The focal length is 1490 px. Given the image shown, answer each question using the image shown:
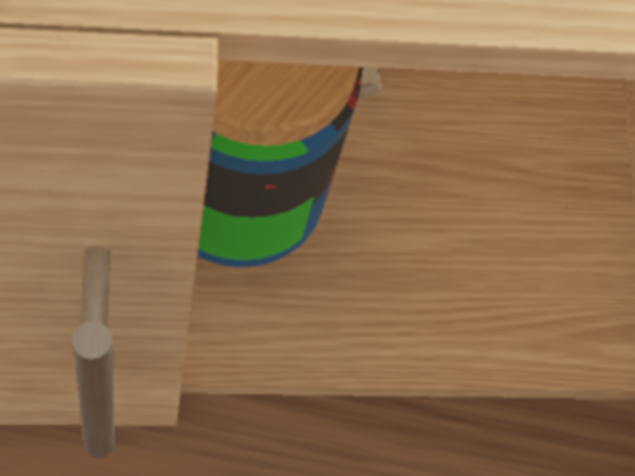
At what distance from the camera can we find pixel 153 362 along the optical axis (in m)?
0.546

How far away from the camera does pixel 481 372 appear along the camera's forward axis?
0.648m

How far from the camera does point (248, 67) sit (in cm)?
53.1

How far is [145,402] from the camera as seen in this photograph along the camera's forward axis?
0.599m

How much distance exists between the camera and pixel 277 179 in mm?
559

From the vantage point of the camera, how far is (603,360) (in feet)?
2.153

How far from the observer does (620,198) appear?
27.01 inches

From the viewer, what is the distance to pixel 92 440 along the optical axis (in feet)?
1.666
